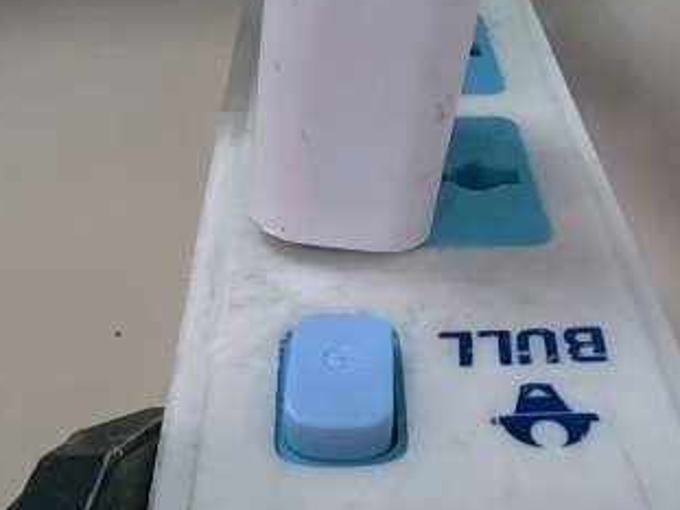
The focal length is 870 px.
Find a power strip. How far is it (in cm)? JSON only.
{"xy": [554, 504], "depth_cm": 7.7}
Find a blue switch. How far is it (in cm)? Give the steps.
Position in the image: (340, 355)
Edge pixels: (283, 387), (394, 387)
Size in the image = 394 − 283 = 111 px
True size ≈ 1.1 cm
Depth = focal length × true size ÷ size in the image = 870 × 1.1 ÷ 111 = 8.6 cm
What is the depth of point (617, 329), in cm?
9.3
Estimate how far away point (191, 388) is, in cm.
8.8
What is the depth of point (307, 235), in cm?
10.0
